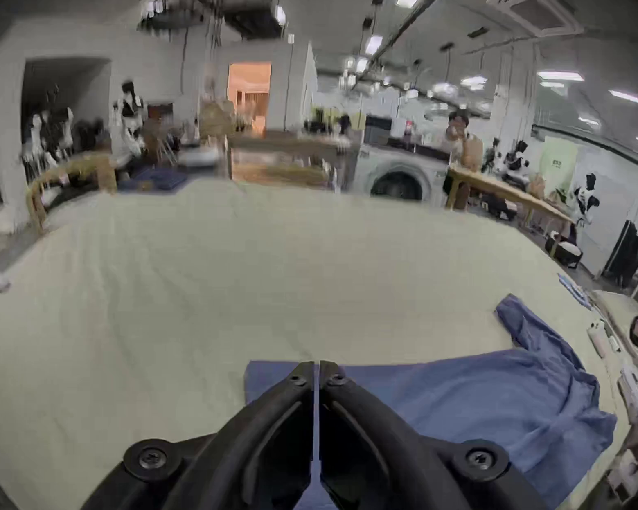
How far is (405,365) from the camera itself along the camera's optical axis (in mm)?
275

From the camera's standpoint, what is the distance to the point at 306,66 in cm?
465.1

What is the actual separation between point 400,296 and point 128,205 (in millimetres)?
785

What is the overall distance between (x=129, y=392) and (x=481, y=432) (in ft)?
1.392

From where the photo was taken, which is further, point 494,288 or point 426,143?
point 426,143

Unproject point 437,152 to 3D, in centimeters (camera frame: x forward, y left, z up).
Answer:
(122.1, -72.4, 62.5)

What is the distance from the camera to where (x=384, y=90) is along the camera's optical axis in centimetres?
576.7

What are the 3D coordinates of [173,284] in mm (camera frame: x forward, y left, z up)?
(332, 238, -48)

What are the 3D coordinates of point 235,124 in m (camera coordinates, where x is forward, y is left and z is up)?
(1.256, 0.519, 0.820)

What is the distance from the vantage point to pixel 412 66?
5202mm

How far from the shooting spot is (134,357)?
21.1 centimetres

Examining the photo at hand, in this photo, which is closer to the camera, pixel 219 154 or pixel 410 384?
pixel 410 384

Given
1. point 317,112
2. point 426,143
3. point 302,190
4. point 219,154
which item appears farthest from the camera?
point 219,154

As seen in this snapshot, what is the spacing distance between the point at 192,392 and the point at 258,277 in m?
0.219

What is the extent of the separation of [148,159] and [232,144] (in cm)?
232.6

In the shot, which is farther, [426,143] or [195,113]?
[195,113]

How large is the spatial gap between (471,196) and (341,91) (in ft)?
15.720

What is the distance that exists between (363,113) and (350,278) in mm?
7334

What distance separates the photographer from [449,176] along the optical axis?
1.350 meters

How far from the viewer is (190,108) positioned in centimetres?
426.9

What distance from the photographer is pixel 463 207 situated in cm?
211.4

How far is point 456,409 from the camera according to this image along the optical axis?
0.716 ft

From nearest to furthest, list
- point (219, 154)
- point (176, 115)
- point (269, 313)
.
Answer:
point (269, 313) → point (219, 154) → point (176, 115)
